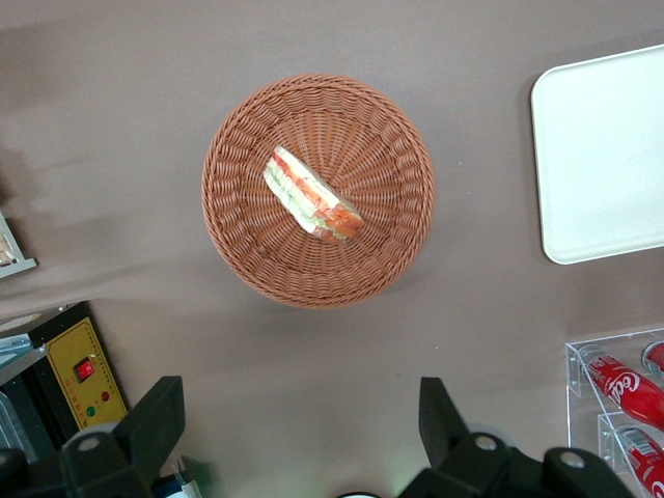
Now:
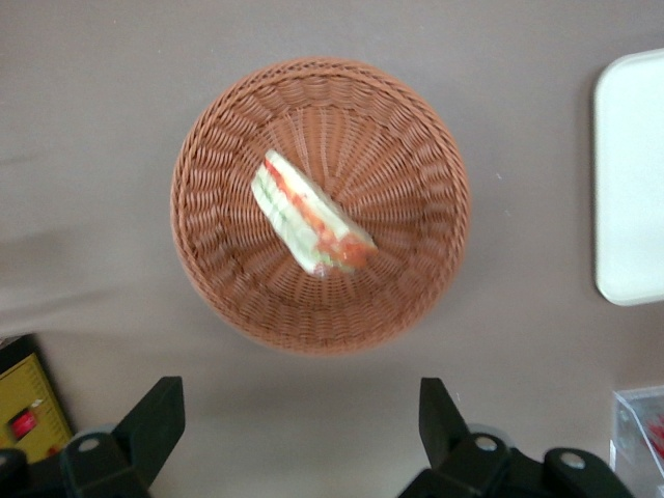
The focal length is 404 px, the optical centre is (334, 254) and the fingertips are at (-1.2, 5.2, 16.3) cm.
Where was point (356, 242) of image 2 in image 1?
[345, 211]
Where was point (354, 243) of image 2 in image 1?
[344, 211]
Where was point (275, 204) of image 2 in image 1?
[283, 186]
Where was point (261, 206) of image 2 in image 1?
[272, 189]
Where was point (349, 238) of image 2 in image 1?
[340, 207]
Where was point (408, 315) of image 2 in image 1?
[388, 273]
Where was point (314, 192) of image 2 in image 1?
[313, 175]
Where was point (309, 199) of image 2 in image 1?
[309, 180]
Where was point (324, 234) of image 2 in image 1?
[320, 205]
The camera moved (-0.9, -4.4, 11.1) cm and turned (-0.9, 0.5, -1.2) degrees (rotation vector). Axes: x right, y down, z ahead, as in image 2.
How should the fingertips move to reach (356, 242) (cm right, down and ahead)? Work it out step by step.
In image 1: (345, 211)
Lens distortion: small
Without the rotation = (345, 211) rotated by (0.9, -0.5, 1.2) degrees = (342, 205)
Disparity in y = 205 − 242 = -37 px
Pixels from centre = 205 − 254 = -49 px
Depth = (focal length × move down − pixels from centre × move ahead) ÷ disparity = (404 × (-4.4) − (-49) × 11.1) ÷ (-37) = (-1777.6 − (-543.9)) ÷ (-37) = -1233.7 ÷ (-37) = 33.3 cm
Right of the camera = (x − centre x) × depth ÷ focal length = (356 − 334) × 33.3 ÷ 404 = 1.8 cm
Down from the camera = (y − centre y) × depth ÷ focal length = (242 − 254) × 33.3 ÷ 404 = -1.0 cm
From the fingertips = (right, down, depth) − fingertips = (1.8, -1.0, 33.3) − (-1.2, 5.2, 16.3) = (3.0, -6.2, 17.0) cm
If I closed now, would that point be between the fingertips? no
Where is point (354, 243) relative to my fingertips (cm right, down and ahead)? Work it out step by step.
In image 1: (344, 211)
Lens distortion: small
Without the rotation = (344, 211) rotated by (0.9, -0.5, 1.2) degrees = (341, 205)
Disparity in y = 205 − 243 = -38 px
Pixels from centre = 205 − 254 = -49 px
Depth = (focal length × move down − pixels from centre × move ahead) ÷ disparity = (404 × (-4.4) − (-49) × 11.1) ÷ (-38) = (-1777.6 − (-543.9)) ÷ (-38) = -1233.7 ÷ (-38) = 32.5 cm
Right of the camera = (x − centre x) × depth ÷ focal length = (354 − 334) × 32.5 ÷ 404 = 1.6 cm
Down from the camera = (y − centre y) × depth ÷ focal length = (243 − 254) × 32.5 ÷ 404 = -0.9 cm
From the fingertips = (right, down, depth) − fingertips = (1.6, -0.9, 32.5) − (-1.2, 5.2, 16.3) = (2.8, -6.1, 16.2) cm
If I closed now, would that point be between the fingertips? no
